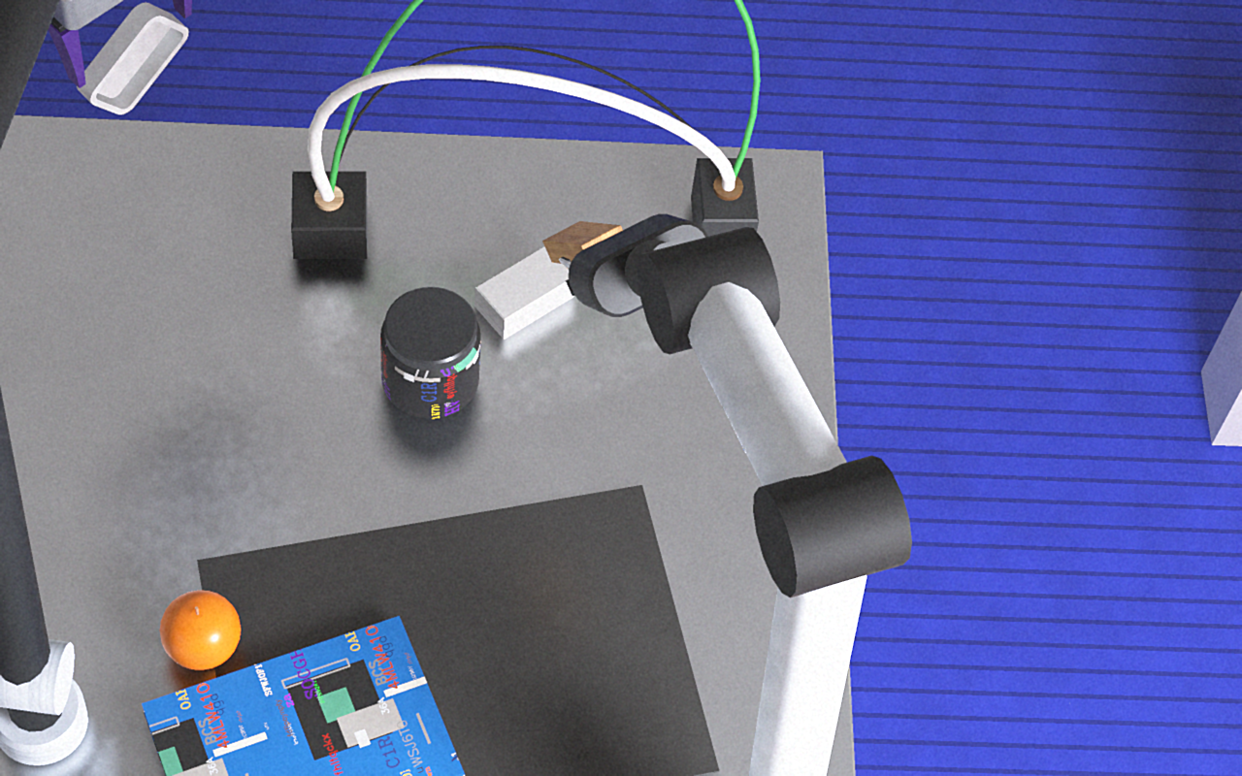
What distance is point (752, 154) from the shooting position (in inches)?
95.25

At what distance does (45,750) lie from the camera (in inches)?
78.98

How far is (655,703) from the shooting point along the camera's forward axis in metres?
2.098

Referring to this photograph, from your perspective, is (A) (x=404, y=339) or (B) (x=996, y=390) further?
(B) (x=996, y=390)

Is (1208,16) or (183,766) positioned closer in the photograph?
(183,766)

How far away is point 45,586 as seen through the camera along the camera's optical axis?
2.118 metres

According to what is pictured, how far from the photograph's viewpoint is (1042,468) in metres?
3.261

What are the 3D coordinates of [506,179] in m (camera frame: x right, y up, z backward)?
(-0.110, 0.202, -2.382)

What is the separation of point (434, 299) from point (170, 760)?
1.536 feet

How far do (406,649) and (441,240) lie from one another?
44.2 cm

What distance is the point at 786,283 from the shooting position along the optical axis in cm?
234.1

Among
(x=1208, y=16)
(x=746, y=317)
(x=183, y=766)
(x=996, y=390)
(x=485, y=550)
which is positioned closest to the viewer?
(x=746, y=317)

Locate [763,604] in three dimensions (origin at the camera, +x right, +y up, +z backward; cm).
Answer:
(12.5, -19.0, -215.8)

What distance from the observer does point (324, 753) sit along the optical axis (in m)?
2.032

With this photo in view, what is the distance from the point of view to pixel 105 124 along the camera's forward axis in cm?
238.3

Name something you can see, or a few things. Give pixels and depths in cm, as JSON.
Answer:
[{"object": "jar", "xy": [430, 352], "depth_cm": 216.0}]

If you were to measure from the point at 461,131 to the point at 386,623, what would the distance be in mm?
1500

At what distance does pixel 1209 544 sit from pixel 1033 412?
0.289 meters
